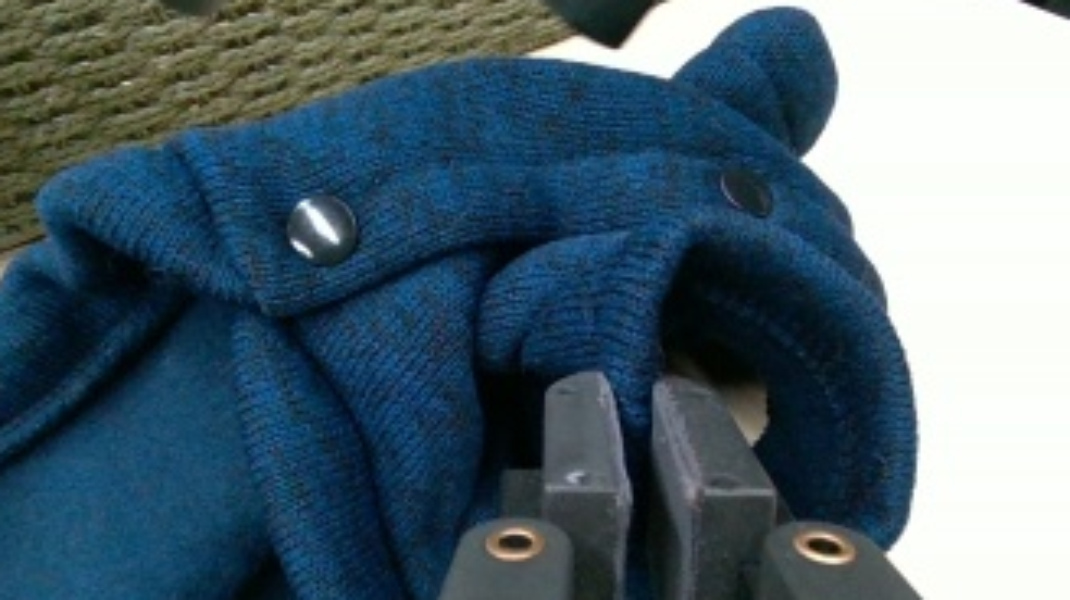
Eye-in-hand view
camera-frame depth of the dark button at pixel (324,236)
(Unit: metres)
Looks like 0.123 m.
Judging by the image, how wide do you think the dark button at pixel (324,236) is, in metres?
Just about 0.012 m.
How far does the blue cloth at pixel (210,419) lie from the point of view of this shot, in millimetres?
About 159 mm from the camera.
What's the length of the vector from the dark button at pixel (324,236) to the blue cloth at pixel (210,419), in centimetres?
My estimate is 6.2 cm.
